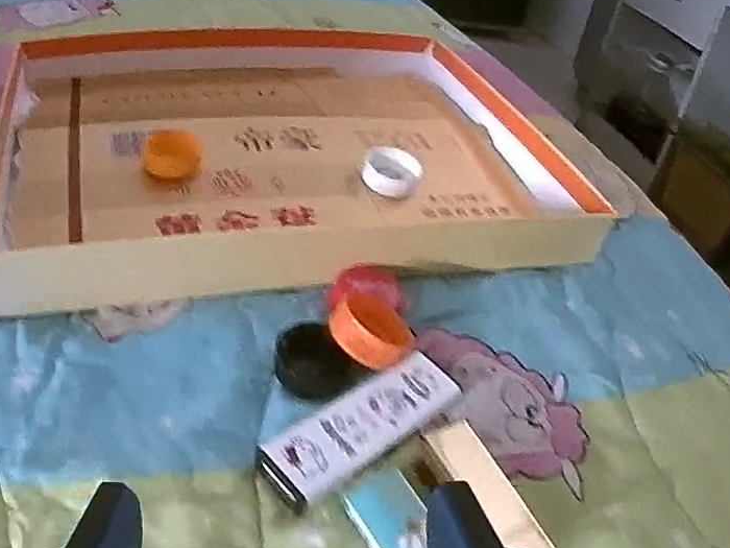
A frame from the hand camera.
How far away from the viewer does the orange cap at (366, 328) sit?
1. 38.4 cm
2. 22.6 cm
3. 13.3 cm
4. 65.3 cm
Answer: 2
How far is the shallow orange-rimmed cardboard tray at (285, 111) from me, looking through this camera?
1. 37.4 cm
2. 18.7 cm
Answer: 1
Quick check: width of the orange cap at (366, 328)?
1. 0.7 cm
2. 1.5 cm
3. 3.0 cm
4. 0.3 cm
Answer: 3
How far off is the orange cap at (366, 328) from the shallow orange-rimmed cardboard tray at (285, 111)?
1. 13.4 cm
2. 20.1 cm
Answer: 2
